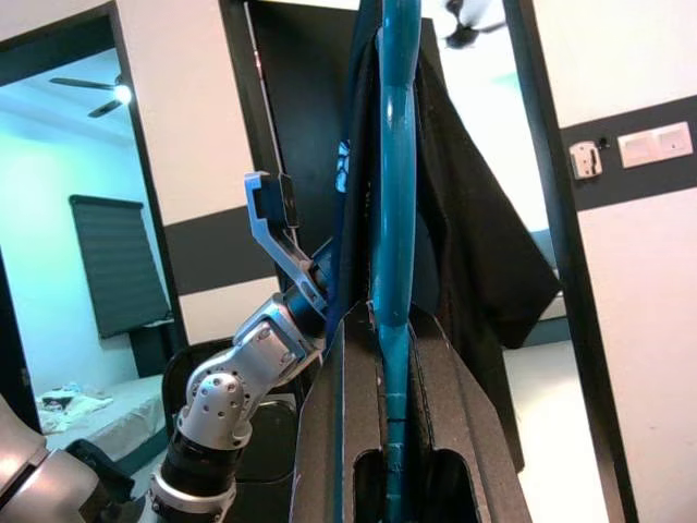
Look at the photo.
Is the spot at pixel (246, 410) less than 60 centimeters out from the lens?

yes

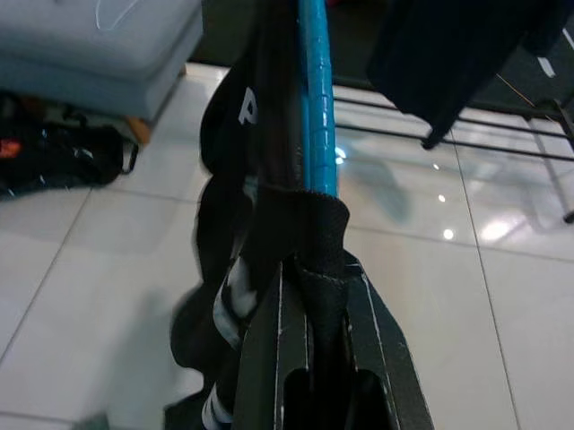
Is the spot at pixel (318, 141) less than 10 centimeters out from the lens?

yes

